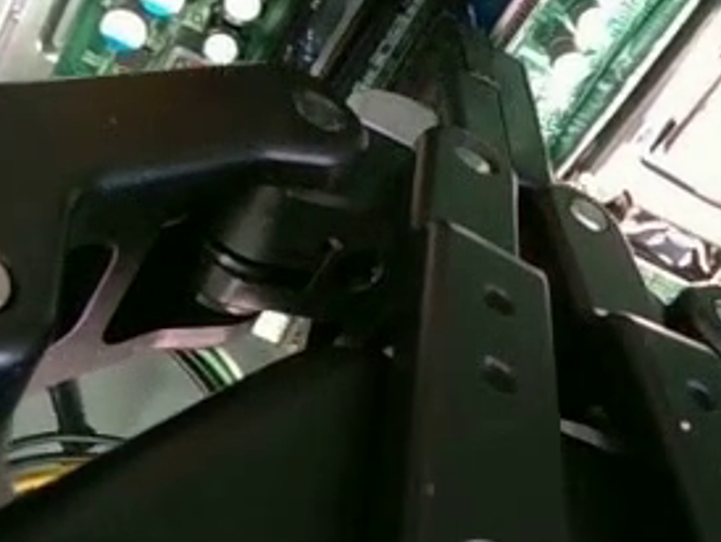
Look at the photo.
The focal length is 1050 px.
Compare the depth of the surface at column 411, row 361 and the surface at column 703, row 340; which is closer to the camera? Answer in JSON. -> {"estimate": "surface at column 411, row 361"}
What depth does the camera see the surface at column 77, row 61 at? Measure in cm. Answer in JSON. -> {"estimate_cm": 18.6}
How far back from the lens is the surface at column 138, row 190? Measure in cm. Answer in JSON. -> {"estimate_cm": 9.5}
